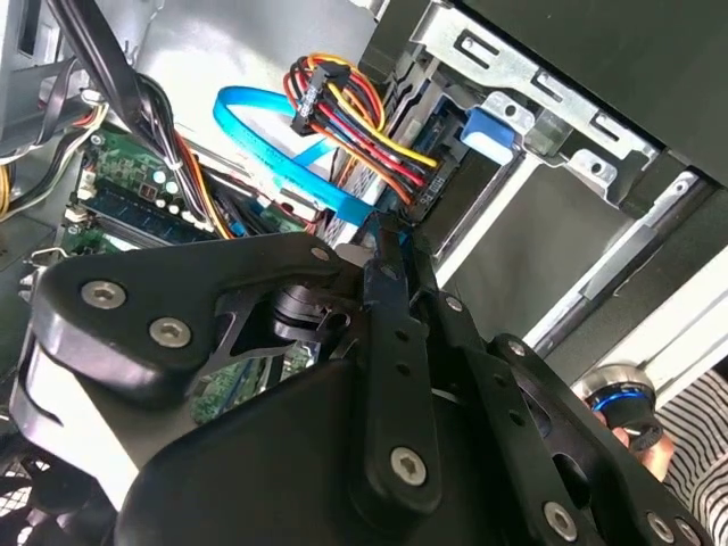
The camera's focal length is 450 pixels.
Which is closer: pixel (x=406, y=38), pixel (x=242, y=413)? pixel (x=242, y=413)
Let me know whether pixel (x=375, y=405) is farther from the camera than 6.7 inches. No
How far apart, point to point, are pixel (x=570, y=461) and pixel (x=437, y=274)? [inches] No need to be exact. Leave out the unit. 3
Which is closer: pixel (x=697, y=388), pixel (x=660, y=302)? pixel (x=660, y=302)
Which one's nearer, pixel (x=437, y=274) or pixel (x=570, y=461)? pixel (x=570, y=461)
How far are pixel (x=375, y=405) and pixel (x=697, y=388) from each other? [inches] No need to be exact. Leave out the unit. 23
